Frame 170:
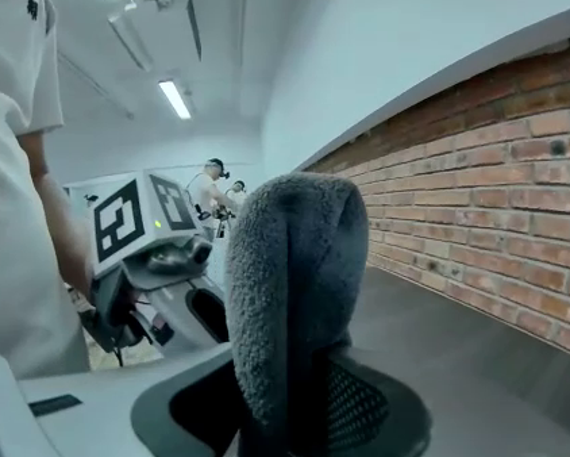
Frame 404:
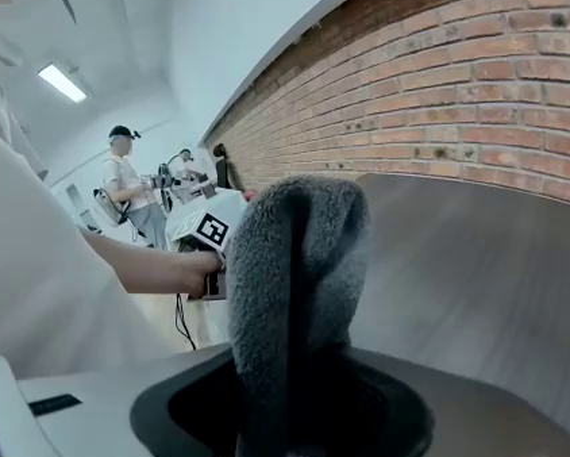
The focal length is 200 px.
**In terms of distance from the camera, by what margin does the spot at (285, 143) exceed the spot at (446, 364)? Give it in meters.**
1.205 metres

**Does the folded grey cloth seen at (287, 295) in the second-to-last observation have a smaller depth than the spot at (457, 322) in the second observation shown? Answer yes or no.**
yes

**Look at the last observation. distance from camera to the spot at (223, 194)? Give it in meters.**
1.678 metres

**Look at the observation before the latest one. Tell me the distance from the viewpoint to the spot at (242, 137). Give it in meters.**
4.462 metres

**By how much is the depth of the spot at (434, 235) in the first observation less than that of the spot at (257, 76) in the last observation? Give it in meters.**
0.577 metres

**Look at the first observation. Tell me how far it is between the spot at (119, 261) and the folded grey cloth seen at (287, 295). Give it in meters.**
0.123 metres

